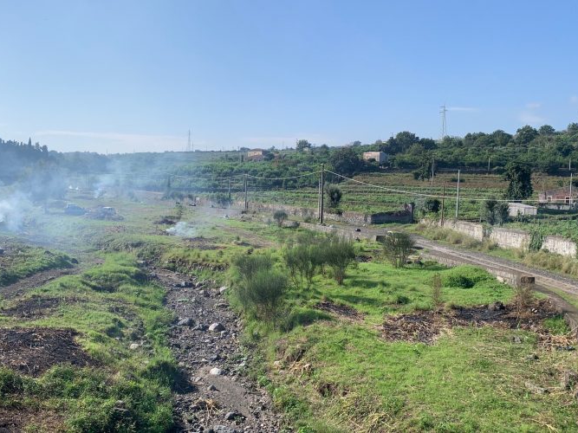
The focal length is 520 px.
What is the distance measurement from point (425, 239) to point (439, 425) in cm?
2854

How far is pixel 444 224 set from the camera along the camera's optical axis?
39.7 metres

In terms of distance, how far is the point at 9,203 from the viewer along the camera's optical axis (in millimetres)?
53017

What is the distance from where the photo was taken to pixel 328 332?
15225 millimetres

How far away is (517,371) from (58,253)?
2641 cm

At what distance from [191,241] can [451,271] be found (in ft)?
65.3

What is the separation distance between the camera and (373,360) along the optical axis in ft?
42.9

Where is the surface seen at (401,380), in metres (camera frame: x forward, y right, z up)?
(11.90, 2.53, -3.70)

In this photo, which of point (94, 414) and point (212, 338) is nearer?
point (94, 414)

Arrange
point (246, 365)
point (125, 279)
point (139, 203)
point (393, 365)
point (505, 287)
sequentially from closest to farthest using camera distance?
point (393, 365), point (246, 365), point (505, 287), point (125, 279), point (139, 203)

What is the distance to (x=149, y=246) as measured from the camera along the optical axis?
34.7 metres

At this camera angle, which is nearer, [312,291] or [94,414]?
[94,414]

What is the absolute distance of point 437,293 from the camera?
59.0 feet

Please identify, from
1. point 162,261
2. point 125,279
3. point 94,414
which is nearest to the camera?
point 94,414

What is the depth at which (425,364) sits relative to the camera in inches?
495

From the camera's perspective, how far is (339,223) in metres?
44.9

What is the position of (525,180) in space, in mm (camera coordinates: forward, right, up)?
(50244, 22152, 3372)

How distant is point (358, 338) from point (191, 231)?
29.0m

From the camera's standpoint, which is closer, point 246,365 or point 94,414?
point 94,414

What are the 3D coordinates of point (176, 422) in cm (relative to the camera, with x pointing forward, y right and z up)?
(1206, -264, -482)

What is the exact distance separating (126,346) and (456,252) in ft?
69.7

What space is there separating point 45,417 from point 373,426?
663 centimetres

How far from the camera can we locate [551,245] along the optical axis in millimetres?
27544
